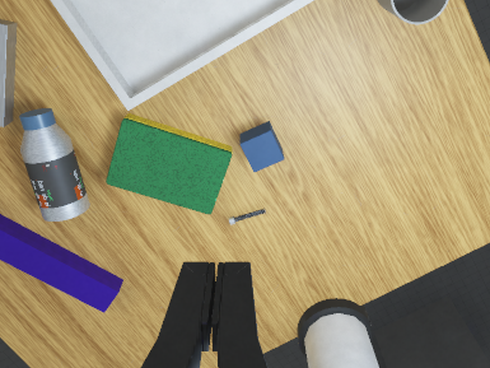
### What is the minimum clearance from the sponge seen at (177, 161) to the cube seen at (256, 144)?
0.5 inches.

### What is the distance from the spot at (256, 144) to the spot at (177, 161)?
3.2 inches.

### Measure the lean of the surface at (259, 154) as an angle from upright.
90 deg.

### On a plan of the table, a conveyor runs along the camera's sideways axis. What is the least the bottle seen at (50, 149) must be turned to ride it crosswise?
8 deg.

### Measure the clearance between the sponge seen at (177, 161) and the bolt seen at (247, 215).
0.9 inches.

